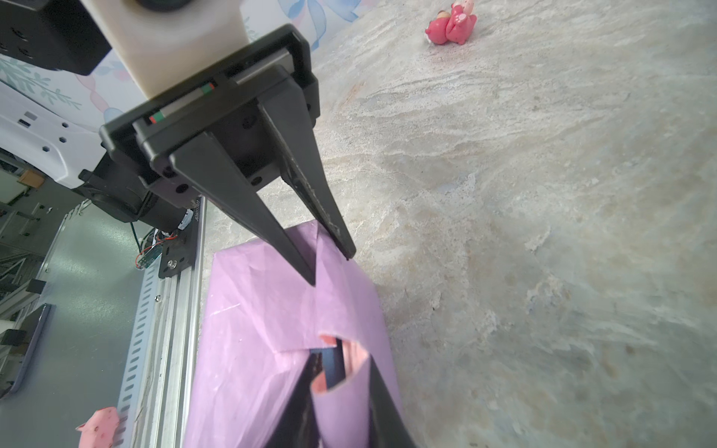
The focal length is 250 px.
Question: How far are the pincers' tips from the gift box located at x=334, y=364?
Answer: Approx. 0.010 meters.

